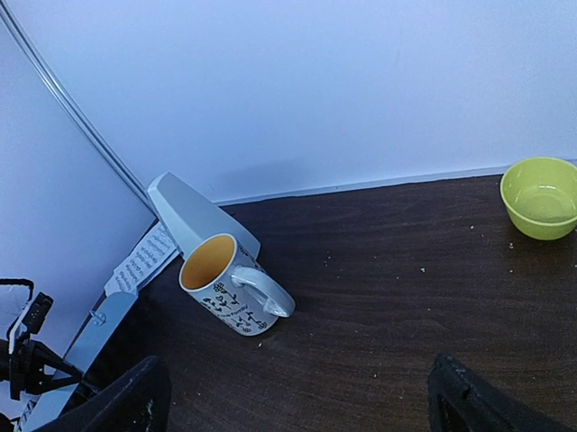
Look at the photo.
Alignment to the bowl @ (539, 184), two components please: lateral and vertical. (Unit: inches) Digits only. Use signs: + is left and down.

(-12.1, -0.1)

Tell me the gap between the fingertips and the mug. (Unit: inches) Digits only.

9.4

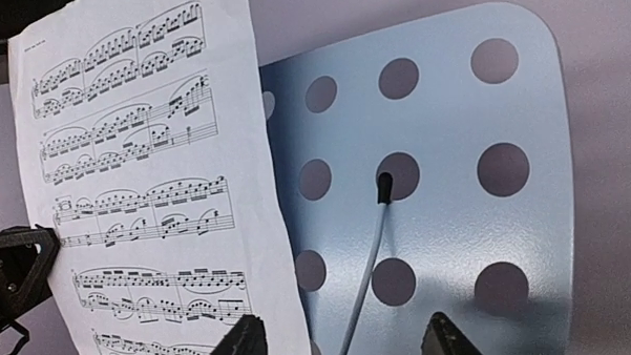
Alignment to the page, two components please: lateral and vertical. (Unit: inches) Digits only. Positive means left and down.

(4.0, -0.7)

